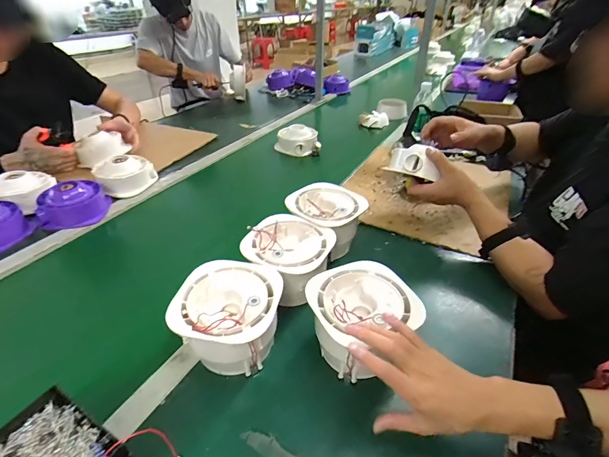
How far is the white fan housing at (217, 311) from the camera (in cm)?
48.4
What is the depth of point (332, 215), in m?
0.627
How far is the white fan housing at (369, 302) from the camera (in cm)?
48.0
